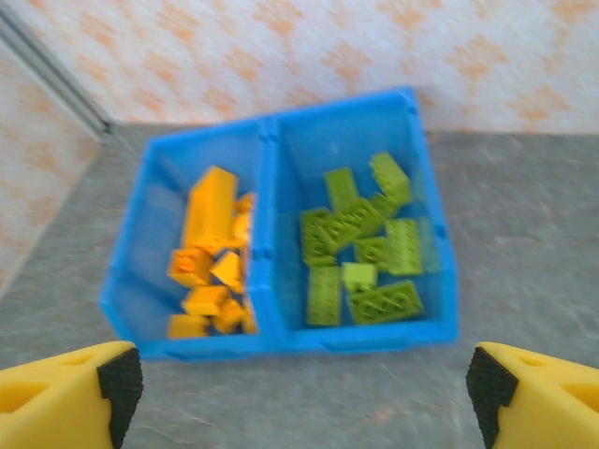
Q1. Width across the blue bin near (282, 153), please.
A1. 11.9 inches

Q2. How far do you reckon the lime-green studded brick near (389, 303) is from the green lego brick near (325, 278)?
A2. 2.9 inches

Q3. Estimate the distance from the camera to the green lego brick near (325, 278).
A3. 15.4 inches

